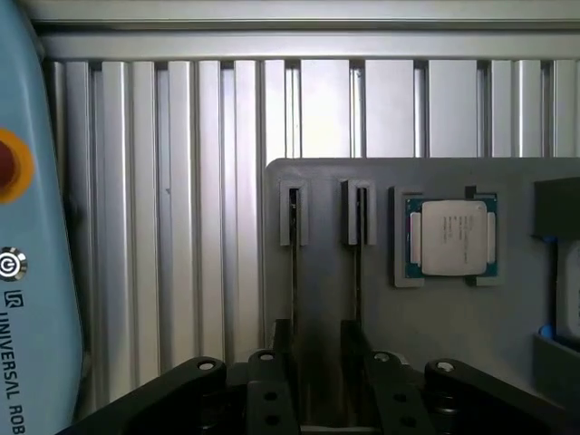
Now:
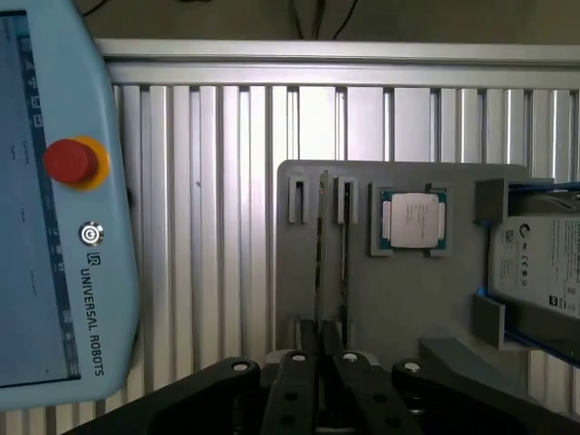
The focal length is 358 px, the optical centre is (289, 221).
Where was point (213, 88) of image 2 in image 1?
[186, 64]
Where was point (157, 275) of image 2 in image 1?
[114, 312]
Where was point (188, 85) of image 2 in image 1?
[152, 61]
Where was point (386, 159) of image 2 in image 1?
[417, 155]
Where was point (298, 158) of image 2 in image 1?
[300, 155]
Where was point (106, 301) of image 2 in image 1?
[35, 355]
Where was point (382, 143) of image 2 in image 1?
[413, 134]
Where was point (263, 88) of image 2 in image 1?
[252, 63]
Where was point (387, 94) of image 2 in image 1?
[418, 69]
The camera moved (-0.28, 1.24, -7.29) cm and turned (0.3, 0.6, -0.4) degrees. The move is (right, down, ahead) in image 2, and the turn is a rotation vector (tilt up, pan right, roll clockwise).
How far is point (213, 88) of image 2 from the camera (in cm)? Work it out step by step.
In image 1: (186, 64)
Lens distortion: small
Corrected for the turn = (186, 64) rotated by (-0.3, -0.6, 0.4) degrees = (183, 65)
Disparity in x = 183 - 213 = -30 px
Pixels from centre = 183 - 289 = -106 px
Depth = (focal length * move right - pixels from centre * move ahead) / disparity = (358 * (-0.28) - (-106) * (-7.29)) / (-30) = (-100.24 - 772.74) / (-30) = -872.98 / (-30) = 29.1 cm
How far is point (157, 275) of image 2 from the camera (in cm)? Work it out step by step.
In image 1: (114, 312)
Lens distortion: small
Corrected for the turn = (114, 312) rotated by (-0.3, -0.6, 0.4) degrees = (108, 313)
Disparity in x = 108 - 157 = -49 px
Pixels from centre = 108 - 289 = -181 px
Depth = (focal length * move right - pixels from centre * move ahead) / disparity = (358 * (-0.28) - (-181) * (-7.29)) / (-49) = (-100.24 - 1319.49) / (-49) = -1419.73 / (-49) = 29.0 cm
